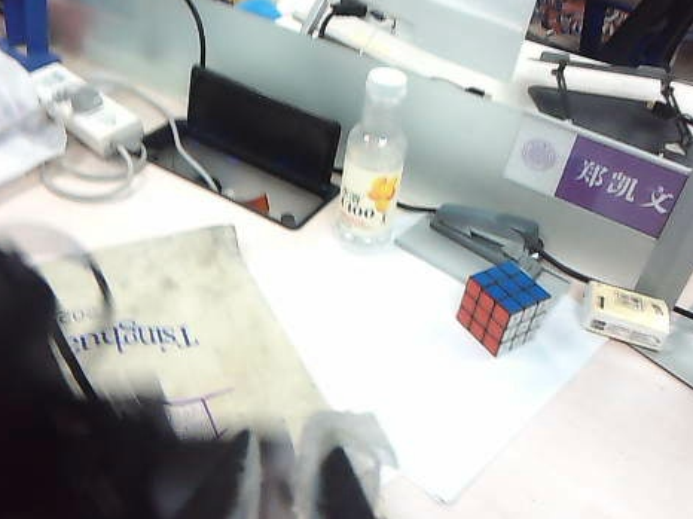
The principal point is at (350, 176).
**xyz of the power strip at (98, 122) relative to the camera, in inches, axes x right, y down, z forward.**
(-12.1, -2.6, 32.6)

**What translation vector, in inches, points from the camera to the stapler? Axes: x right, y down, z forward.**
(6.6, 2.7, 30.2)

